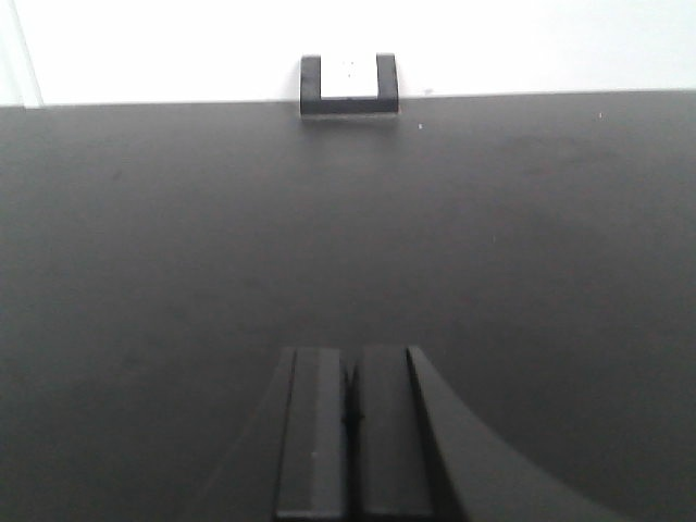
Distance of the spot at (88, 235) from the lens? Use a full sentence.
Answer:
In this image, the depth of the spot at (88, 235) is roughly 0.501 metres.
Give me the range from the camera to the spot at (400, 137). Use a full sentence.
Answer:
The camera is separated from the spot at (400, 137) by 0.718 metres.
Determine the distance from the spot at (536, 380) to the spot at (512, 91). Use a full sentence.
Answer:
A string stretched from the spot at (536, 380) to the spot at (512, 91) would measure 0.656 metres.
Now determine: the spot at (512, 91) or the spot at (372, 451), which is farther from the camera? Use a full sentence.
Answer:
Between the spot at (372, 451) and the spot at (512, 91), the one that lies farther from the camera is the spot at (512, 91).
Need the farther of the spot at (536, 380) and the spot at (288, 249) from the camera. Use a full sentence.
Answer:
From the camera's viewpoint, the farther of the spot at (536, 380) and the spot at (288, 249) is the spot at (288, 249).
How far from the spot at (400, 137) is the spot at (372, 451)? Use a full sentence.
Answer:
The distance from the spot at (372, 451) to the spot at (400, 137) is 0.661 metres.
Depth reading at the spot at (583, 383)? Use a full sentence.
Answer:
Relative to the camera, the spot at (583, 383) sits at a depth of 0.327 metres.
